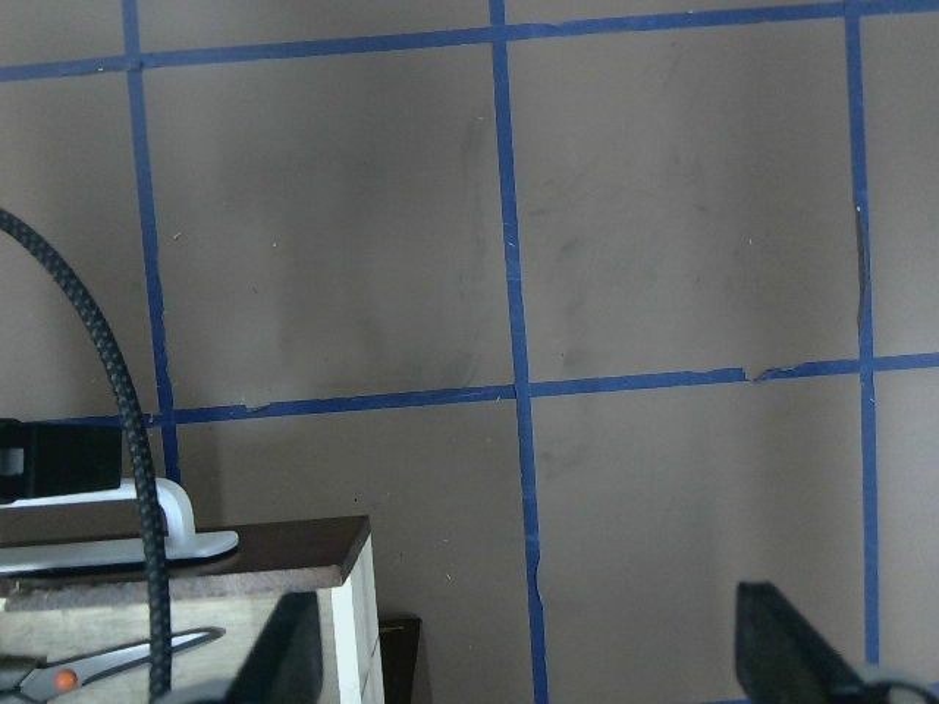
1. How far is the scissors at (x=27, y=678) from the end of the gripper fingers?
0.319 metres
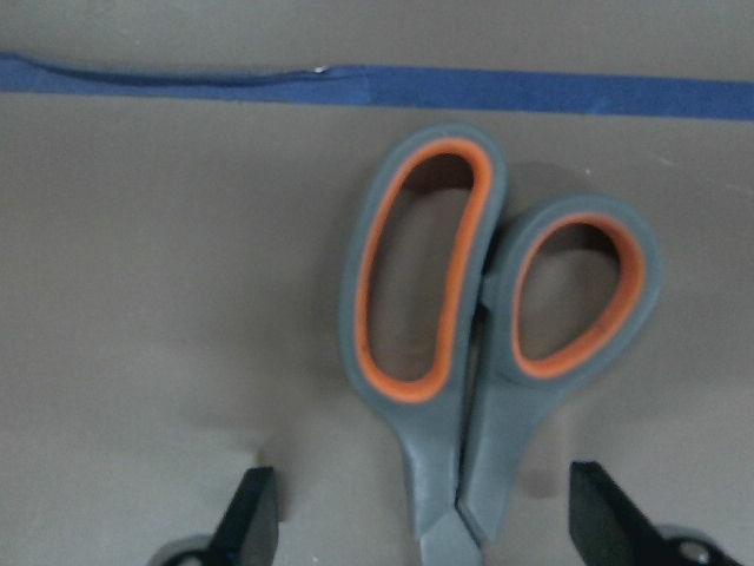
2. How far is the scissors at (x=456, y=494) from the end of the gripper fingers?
0.019 metres
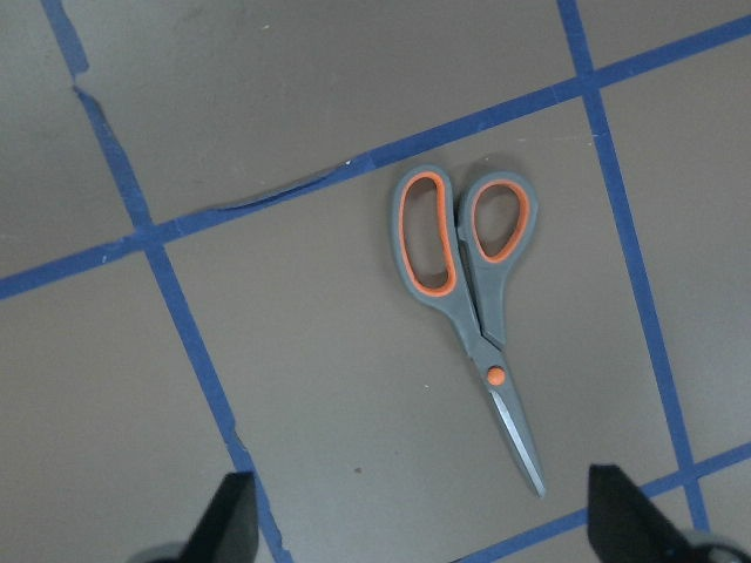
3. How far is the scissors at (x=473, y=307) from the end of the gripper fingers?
0.142 metres
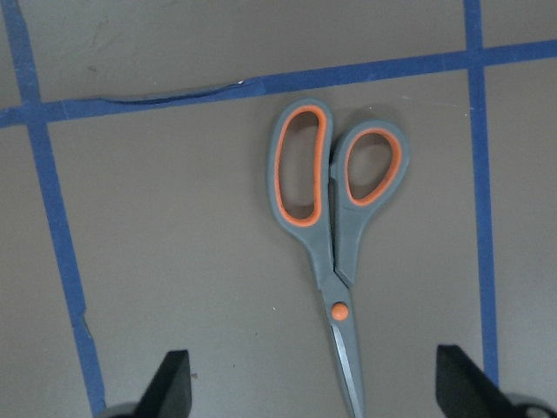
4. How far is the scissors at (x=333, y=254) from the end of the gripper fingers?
0.079 metres
